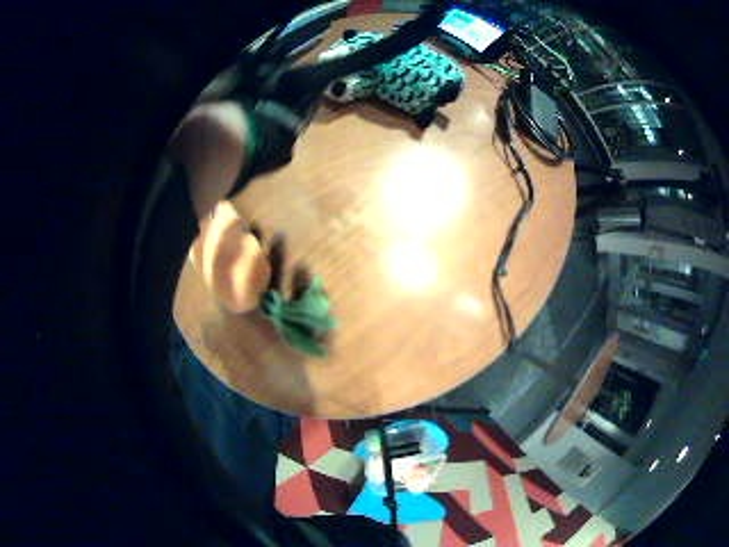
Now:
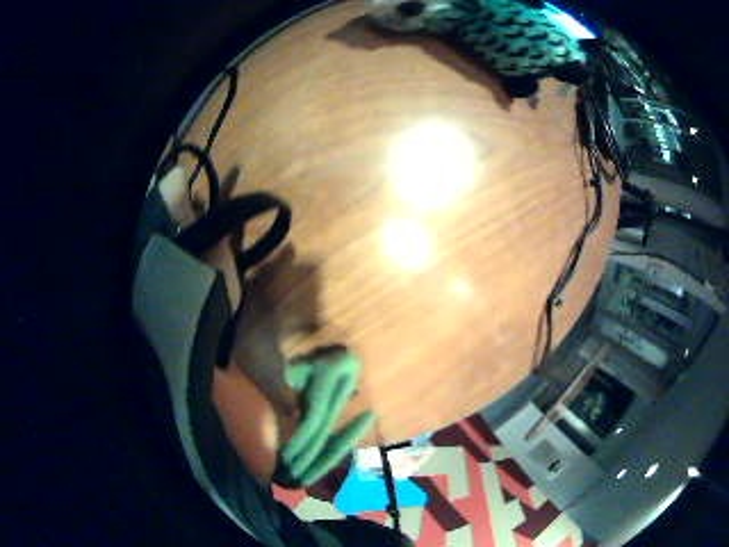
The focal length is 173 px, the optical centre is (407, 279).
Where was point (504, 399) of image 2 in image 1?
[526, 412]
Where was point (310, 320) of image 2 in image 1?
[306, 285]
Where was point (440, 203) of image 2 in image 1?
[374, 212]
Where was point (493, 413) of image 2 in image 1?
[516, 428]
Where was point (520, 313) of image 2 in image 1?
[463, 284]
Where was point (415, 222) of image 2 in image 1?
[360, 224]
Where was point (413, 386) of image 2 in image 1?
[380, 345]
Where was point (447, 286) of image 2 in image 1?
[387, 260]
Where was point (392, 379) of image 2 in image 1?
[362, 335]
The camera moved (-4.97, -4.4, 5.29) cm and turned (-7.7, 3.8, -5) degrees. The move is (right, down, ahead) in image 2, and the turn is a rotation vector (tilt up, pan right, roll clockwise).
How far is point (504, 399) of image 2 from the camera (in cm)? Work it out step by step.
In image 1: (526, 412)
Lens distortion: too large to triangulate
Estimated depth: about 227.2 cm
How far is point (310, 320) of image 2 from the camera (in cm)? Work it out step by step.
In image 1: (306, 285)
Lens distortion: too large to triangulate
Estimated depth: about 8.4 cm
